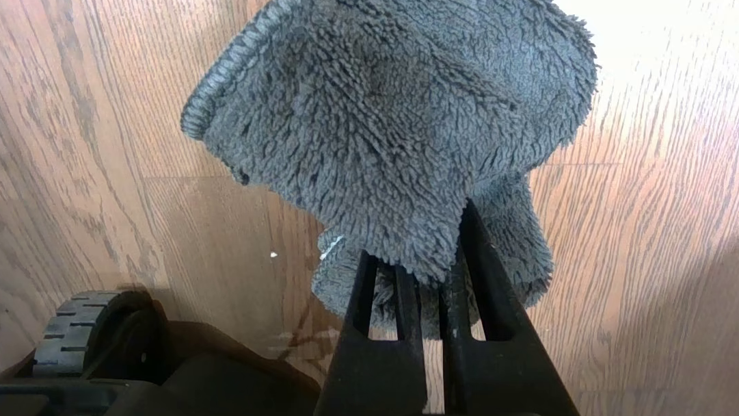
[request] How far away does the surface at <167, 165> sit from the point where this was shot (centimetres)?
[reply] Around 49.4 centimetres.
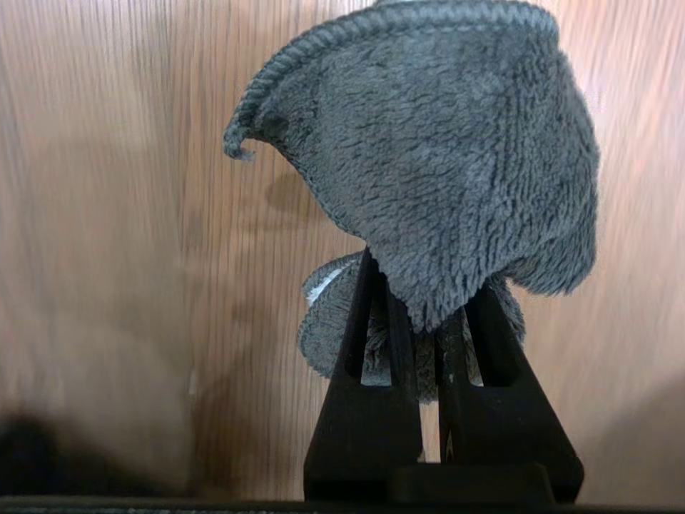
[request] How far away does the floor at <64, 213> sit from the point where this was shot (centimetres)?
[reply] Around 44.8 centimetres.
